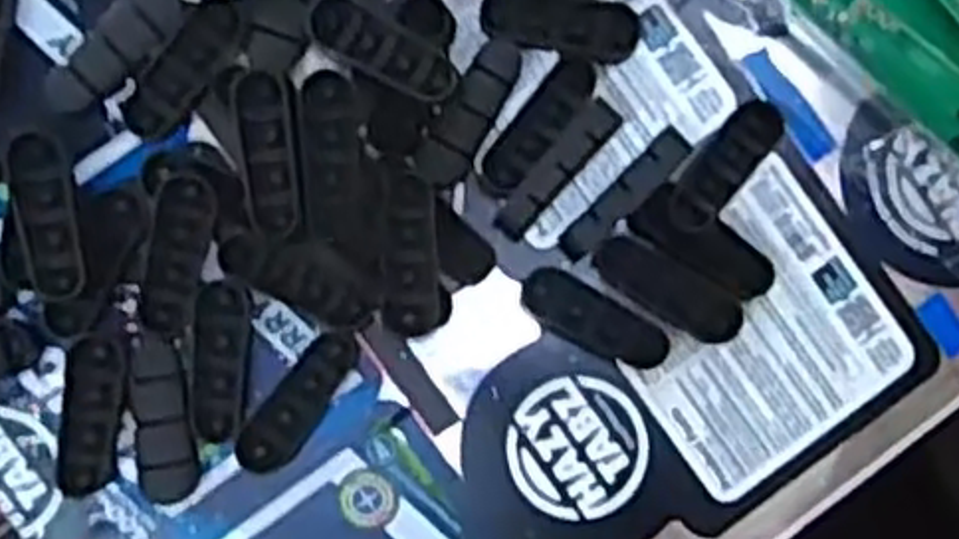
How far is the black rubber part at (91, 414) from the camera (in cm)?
37.0
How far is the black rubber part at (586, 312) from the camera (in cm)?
37.8
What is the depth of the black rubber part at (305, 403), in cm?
37.4
